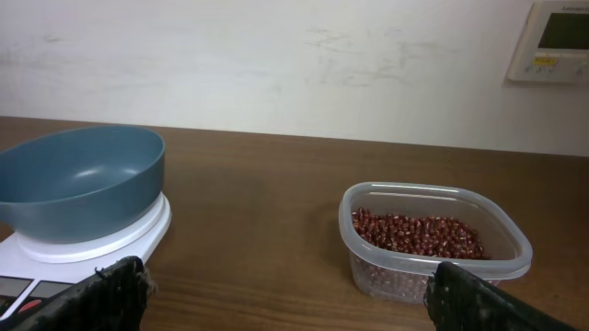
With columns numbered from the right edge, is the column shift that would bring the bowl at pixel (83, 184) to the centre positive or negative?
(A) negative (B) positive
(A)
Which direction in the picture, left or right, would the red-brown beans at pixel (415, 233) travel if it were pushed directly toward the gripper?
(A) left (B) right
(A)
